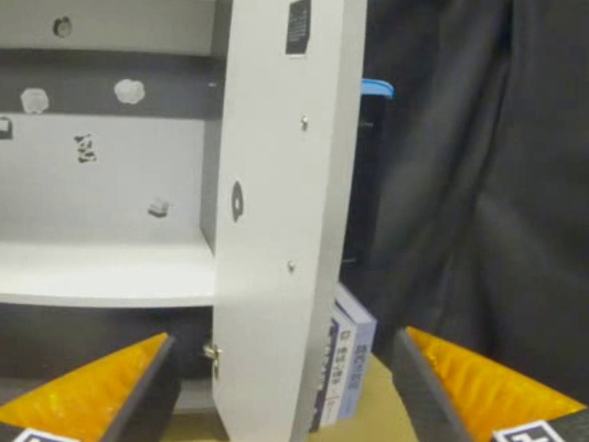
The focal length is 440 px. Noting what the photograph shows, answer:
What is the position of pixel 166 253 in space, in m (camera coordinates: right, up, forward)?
(-0.190, -0.059, 0.625)

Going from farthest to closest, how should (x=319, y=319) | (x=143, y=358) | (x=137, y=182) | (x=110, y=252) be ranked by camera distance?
(x=137, y=182) > (x=110, y=252) > (x=319, y=319) > (x=143, y=358)

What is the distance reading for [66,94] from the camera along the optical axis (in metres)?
0.59

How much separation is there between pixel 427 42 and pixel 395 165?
1.097ft

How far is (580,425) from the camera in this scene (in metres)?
0.07

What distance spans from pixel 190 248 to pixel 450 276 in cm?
78.4

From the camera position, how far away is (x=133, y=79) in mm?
622

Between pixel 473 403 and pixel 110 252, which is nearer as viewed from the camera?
pixel 473 403

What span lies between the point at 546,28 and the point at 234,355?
3.458 feet

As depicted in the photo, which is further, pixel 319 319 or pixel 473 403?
pixel 319 319

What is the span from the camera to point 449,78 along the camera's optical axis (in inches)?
36.14

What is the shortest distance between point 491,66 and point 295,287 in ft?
3.18

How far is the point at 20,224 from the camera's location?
62.8 centimetres

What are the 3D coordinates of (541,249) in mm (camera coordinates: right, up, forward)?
(602, -99, 933)

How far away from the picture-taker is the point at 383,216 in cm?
98.9

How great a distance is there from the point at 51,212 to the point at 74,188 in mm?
64

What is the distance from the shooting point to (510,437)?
0.258 feet

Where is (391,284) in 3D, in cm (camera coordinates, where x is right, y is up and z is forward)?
(24.7, -18.9, 107.5)

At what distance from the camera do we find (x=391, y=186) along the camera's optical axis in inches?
38.30

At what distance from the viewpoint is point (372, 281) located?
104.9 cm

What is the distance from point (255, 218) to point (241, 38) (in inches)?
7.62

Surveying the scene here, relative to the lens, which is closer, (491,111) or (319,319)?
(319,319)

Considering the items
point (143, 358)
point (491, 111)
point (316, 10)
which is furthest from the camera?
point (491, 111)
